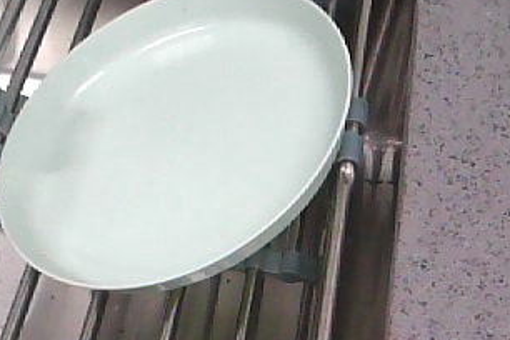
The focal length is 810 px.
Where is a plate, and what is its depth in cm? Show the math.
Pixel: (179, 139)
Edge pixels: (32, 264), (324, 14)
Size in the image = √((324 - 32)² + (264 - 14)²) = 384 px
True size ≈ 18.1 cm
Depth = focal length × true size / size in the image = 810 × 18.1 / 384 = 38.2 cm
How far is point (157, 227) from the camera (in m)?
0.386
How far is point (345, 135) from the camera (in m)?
0.363
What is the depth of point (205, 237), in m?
0.372
